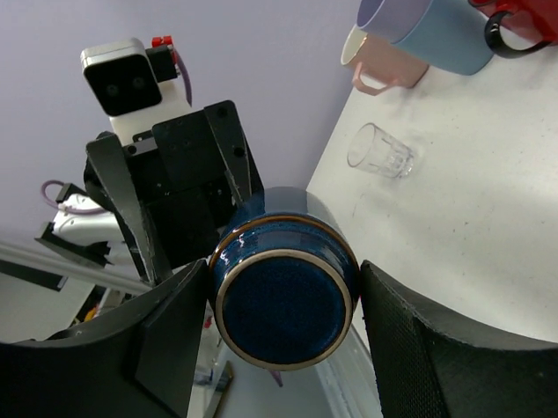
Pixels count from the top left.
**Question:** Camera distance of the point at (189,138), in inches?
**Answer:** about 9.2 inches

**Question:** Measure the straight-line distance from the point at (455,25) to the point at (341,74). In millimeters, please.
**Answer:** about 444 millimeters

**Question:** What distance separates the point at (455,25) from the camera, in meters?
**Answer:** about 0.358 meters

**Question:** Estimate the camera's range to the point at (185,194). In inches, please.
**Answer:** about 9.2 inches

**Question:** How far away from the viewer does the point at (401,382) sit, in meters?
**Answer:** about 0.086 meters

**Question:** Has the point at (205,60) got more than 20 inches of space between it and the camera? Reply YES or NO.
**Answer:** YES

